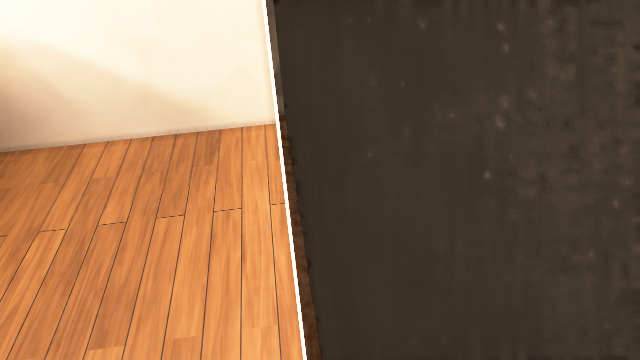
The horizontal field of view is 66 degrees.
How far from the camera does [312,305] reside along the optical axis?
69.04 inches

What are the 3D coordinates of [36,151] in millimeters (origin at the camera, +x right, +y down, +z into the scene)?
(-1621, -163, 2798)

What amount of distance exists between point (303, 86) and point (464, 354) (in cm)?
79.8

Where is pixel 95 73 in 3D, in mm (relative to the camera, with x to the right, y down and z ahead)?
(-1206, -572, 2629)

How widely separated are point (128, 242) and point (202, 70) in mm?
1072

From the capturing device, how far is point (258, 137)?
110.19 inches

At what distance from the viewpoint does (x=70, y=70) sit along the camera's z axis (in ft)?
8.542

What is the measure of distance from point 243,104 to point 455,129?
2.748 meters

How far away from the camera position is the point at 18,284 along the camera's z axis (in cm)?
191.9

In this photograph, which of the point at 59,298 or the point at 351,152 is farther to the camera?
the point at 59,298

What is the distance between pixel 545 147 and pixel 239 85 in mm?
2757

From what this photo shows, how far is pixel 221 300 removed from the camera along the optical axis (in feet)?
5.891

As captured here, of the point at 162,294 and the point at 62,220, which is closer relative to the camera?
the point at 162,294

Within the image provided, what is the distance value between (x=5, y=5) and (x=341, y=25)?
263.7 cm

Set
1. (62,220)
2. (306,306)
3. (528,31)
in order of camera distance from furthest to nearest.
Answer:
(62,220), (306,306), (528,31)

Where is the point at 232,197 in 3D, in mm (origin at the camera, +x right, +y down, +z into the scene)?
(-416, 83, 2327)

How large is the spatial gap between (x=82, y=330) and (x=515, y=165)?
189.2 centimetres

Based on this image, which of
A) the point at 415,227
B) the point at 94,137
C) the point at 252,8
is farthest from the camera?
the point at 94,137

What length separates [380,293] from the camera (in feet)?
1.149

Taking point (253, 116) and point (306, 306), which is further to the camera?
point (253, 116)

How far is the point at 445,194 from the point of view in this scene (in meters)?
0.184

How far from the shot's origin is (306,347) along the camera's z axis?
160.8 cm

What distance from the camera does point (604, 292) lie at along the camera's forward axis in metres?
0.096
